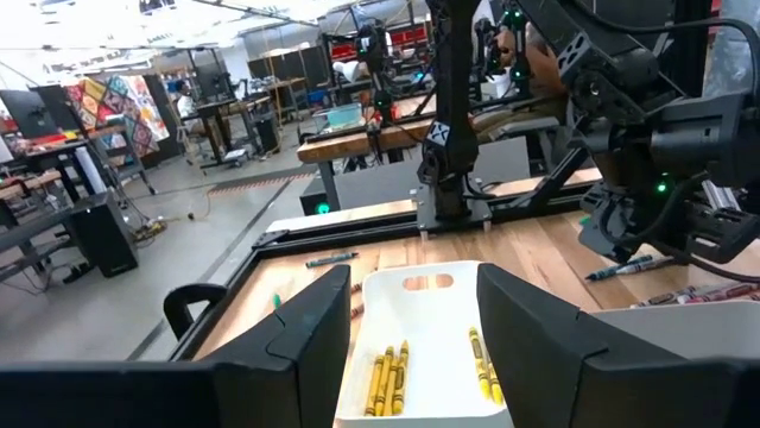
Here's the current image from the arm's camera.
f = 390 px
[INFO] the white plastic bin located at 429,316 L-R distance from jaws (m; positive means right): 0.04
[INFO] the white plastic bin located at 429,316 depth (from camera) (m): 0.44
